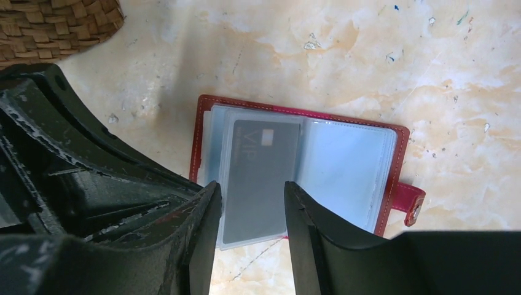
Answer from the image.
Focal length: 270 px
* **the grey VIP card at (258, 172) distance from fingertips:** 3.4 cm
